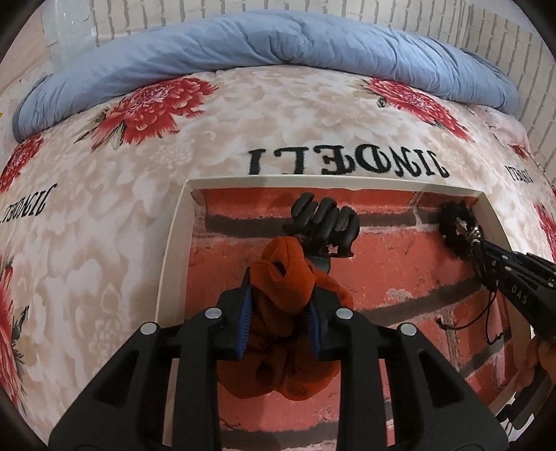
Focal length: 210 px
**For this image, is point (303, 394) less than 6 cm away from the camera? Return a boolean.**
False

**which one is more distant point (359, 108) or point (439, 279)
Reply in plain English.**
Between point (359, 108) and point (439, 279), the object deeper in the scene is point (359, 108).

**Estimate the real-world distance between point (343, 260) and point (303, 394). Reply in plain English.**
Measured in 3D, the distance from point (343, 260) to point (303, 394) is 9.8 cm.

